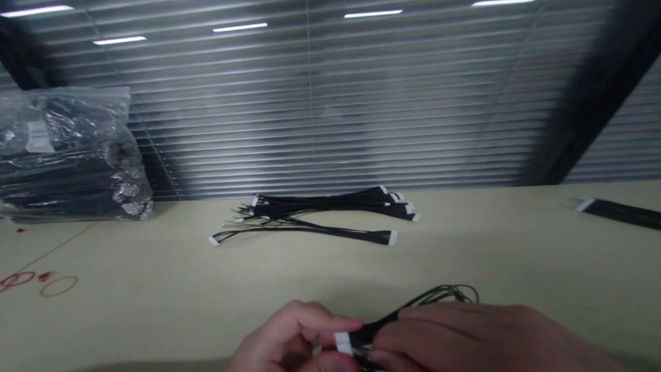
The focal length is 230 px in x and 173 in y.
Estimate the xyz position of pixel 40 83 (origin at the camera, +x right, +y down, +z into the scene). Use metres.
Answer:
(-0.546, -0.263, 0.379)

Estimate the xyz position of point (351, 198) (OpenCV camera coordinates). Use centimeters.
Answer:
(4.3, 3.9, 54.1)

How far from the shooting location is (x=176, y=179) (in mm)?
555

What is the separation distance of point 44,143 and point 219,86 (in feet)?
1.227

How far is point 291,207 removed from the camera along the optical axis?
1.614 feet

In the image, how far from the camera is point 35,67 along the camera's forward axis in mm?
374

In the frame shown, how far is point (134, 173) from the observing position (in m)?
0.415

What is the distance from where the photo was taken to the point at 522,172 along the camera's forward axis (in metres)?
0.660

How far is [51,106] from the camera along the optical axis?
0.364 m

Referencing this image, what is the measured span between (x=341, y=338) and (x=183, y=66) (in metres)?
0.619

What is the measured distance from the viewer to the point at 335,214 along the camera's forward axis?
46.6 centimetres

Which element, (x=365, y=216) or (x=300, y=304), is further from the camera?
(x=365, y=216)

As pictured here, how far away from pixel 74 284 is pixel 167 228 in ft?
0.573

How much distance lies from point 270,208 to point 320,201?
113 mm

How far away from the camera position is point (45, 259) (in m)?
0.291

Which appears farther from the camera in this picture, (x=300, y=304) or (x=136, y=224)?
(x=136, y=224)

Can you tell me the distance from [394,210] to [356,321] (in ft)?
1.211

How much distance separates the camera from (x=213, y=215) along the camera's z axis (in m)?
0.440

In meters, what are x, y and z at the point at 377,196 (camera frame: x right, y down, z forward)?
(0.099, 0.033, 0.555)

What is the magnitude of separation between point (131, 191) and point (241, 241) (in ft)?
0.920
